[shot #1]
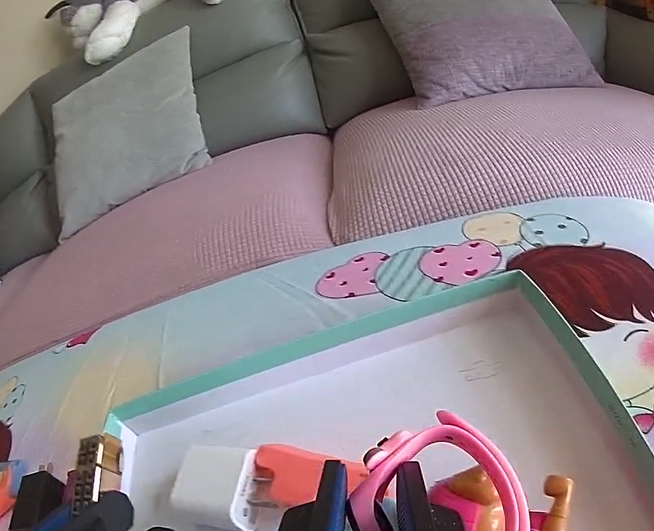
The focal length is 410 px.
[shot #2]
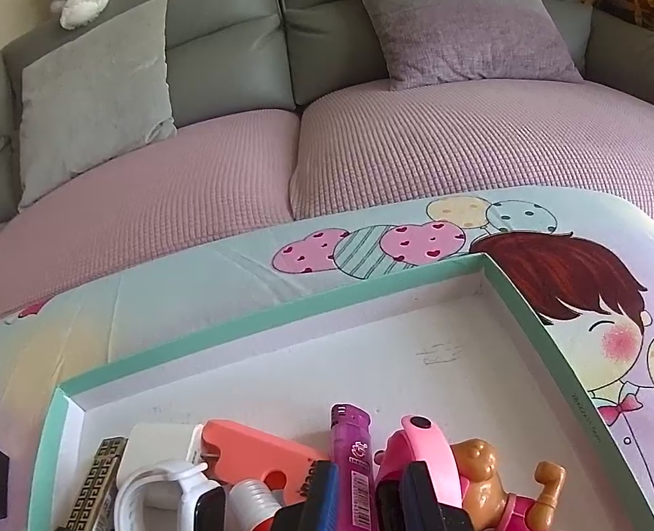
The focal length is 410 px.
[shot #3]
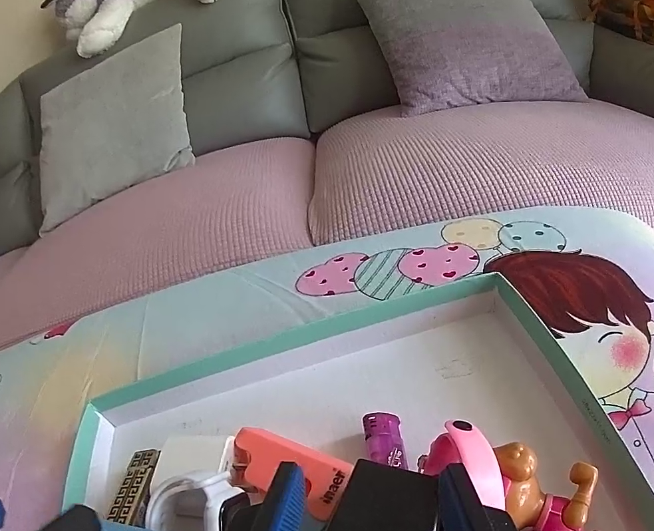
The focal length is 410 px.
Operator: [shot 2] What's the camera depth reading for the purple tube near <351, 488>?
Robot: 13.8 cm.
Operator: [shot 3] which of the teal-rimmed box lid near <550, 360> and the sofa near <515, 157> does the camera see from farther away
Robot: The sofa.
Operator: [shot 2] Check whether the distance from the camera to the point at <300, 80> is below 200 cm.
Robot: Yes.
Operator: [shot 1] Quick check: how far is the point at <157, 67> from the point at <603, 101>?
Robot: 87.7 cm.
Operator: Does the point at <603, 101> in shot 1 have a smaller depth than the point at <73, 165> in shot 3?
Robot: Yes.
